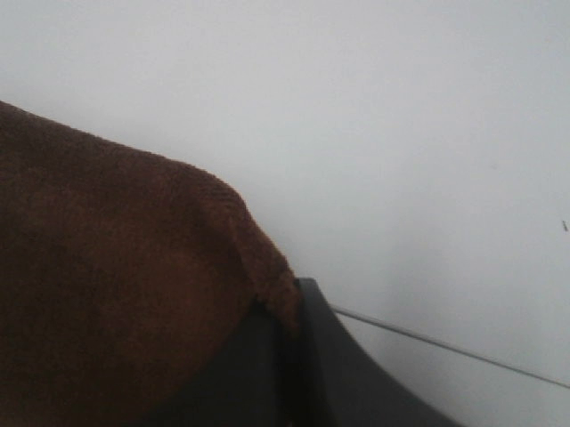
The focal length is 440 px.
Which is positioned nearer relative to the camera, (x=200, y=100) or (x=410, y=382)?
(x=410, y=382)

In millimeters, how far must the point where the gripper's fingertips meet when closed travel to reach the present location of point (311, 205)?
121

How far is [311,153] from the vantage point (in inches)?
10.09

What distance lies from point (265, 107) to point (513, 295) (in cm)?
17.0

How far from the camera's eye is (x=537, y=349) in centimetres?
21.7

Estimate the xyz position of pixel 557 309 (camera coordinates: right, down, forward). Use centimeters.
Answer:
(14.0, 5.7, 23.2)

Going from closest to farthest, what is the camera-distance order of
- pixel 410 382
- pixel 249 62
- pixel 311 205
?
pixel 410 382
pixel 311 205
pixel 249 62

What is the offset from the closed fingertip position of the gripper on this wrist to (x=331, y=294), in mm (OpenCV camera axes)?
(22, 15, 91)

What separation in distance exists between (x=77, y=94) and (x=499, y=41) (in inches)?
12.17

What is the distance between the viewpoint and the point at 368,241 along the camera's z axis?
0.232 meters

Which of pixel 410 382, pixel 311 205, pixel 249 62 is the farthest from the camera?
pixel 249 62

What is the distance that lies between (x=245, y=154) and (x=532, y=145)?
19.3 cm

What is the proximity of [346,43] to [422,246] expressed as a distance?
0.160m

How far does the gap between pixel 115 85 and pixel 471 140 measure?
0.220 m

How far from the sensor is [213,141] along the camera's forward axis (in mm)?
246

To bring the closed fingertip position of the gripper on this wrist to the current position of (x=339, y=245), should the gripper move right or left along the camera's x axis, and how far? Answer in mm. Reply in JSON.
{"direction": "right", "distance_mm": 28}

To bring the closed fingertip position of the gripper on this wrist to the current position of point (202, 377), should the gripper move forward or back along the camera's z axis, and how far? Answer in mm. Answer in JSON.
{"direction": "back", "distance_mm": 47}

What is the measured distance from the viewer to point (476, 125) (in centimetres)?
29.8

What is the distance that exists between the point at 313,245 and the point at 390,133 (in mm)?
98

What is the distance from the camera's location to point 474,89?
31.7 centimetres

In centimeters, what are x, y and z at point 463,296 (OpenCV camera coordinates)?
(8.9, 4.9, 22.5)

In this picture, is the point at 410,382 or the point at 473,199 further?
the point at 473,199

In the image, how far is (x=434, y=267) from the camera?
23.1 centimetres

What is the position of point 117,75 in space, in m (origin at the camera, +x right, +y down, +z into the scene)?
(-0.096, -0.071, 0.257)

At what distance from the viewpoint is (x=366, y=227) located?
0.236m

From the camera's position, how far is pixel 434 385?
7.74 inches
